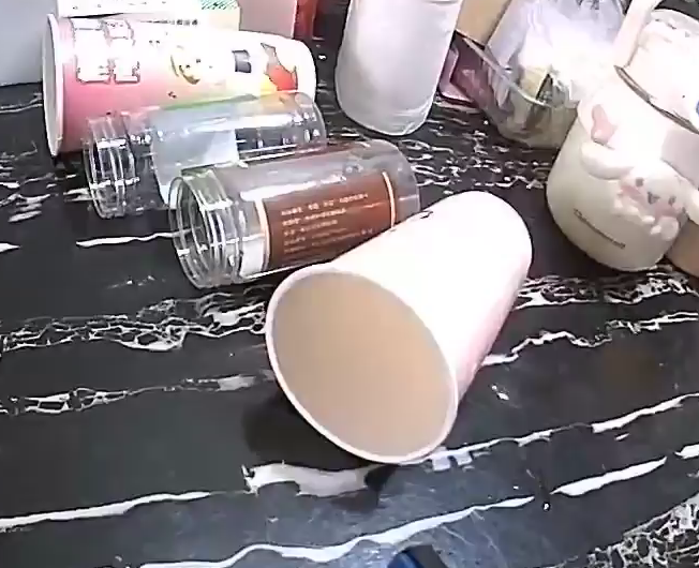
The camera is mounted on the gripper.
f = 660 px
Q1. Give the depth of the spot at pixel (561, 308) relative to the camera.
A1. I'd estimate 0.397 m.

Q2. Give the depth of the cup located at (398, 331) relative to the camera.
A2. I'd estimate 0.243 m.

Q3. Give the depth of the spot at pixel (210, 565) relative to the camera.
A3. I'd estimate 0.236 m.

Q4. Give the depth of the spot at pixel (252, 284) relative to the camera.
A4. I'd estimate 0.343 m.

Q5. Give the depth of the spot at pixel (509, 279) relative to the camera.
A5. I'd estimate 0.308 m.

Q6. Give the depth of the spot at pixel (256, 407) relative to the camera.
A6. I'd estimate 0.292 m.

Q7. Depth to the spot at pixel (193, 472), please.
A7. Depth: 0.261 m.

